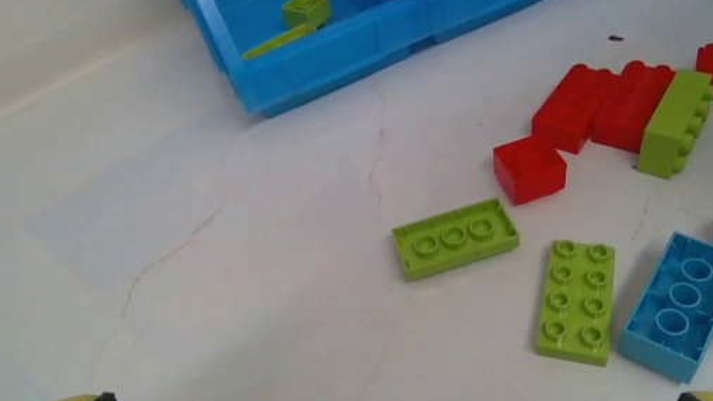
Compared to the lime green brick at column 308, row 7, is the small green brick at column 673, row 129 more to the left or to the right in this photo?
right
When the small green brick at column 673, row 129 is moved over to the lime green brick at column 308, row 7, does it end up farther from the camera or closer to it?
farther
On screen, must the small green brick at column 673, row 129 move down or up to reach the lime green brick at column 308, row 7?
up
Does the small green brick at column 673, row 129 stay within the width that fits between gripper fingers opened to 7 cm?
yes
